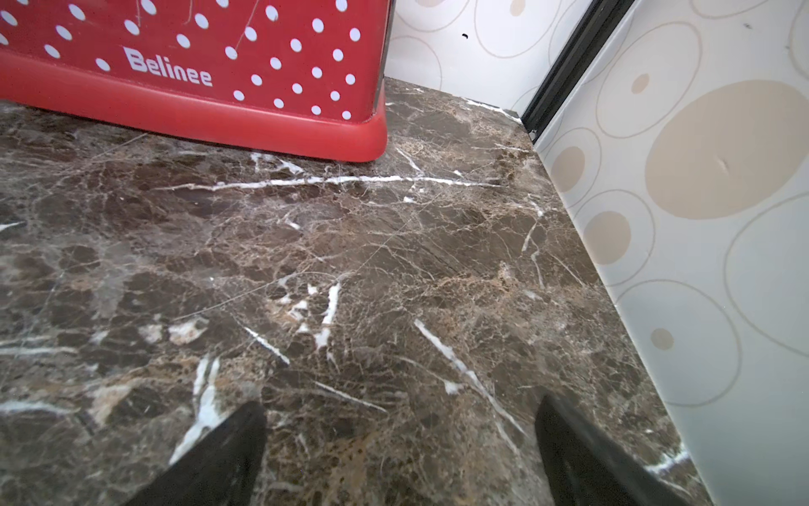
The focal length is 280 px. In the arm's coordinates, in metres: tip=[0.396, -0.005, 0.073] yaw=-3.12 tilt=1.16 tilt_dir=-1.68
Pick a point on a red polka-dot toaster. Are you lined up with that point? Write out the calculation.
Red polka-dot toaster: at (262, 110)
Spot straight below the gripper: (372, 439)
Error right in the picture ≈ -0.097 m
Error up in the picture ≈ 0.169 m
Picture right, in the arm's axes = (cos(yaw), sin(yaw)) = (cos(-3.12), sin(-3.12)) = (-1.000, -0.022)
Picture up, in the arm's axes = (-sin(yaw), cos(yaw)) = (0.022, -1.000)
Move = error right * picture right + error up * picture up = -0.097 * (-1.000, -0.022) + 0.169 * (0.022, -1.000) = (0.101, -0.167) m
Goal = tip + move = (0.396, -0.005) + (0.101, -0.167) = (0.497, -0.172) m
Distance to move = sqrt(0.101^2 + (-0.167)^2) = 0.195 m
Lined up (within 0.02 m)? 0.195 >= 0.02, so no
